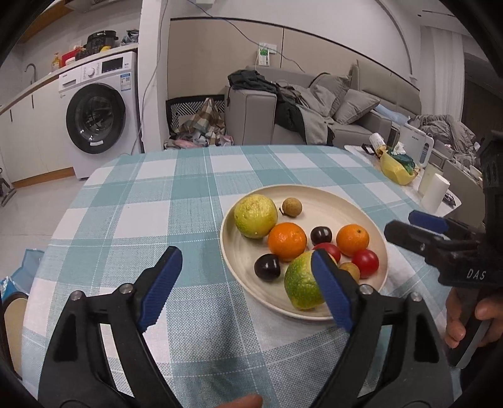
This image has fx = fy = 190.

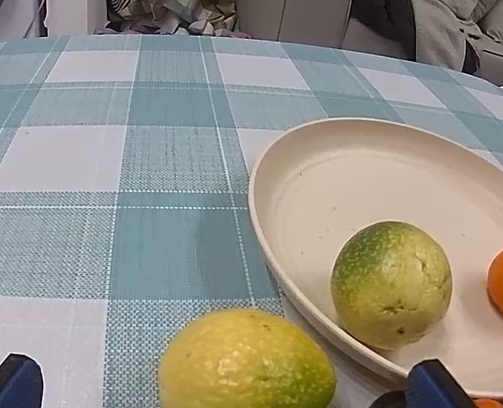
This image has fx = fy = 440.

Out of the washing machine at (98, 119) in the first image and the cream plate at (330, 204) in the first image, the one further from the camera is the washing machine.
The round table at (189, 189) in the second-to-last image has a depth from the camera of 0.4m.
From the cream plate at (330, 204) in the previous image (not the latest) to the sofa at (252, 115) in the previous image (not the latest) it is 1.1m.
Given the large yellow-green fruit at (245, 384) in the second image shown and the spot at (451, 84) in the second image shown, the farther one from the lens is the spot at (451, 84) in the second image shown.
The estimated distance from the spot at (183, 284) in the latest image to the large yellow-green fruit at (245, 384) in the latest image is 0.1m.
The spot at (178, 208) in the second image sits 0.3m from the camera.
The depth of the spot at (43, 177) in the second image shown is 0.3m.
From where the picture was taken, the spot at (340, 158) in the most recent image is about 0.3m away.
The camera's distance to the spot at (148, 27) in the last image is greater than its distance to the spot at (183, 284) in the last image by 1.6m.
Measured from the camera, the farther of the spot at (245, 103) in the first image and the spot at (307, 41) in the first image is the spot at (307, 41) in the first image.
